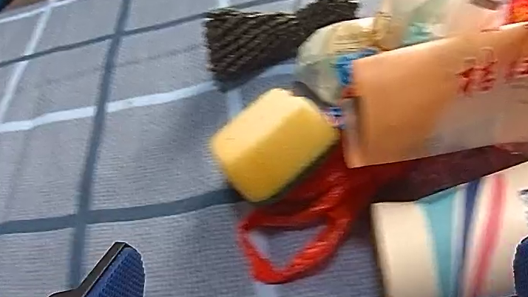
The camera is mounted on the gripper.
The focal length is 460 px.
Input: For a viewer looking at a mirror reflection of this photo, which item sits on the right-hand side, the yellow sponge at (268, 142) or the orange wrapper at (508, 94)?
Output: The yellow sponge
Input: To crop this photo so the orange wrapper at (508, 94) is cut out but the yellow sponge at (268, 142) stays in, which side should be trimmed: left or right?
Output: Right
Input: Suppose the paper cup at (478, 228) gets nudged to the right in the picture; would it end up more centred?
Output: No
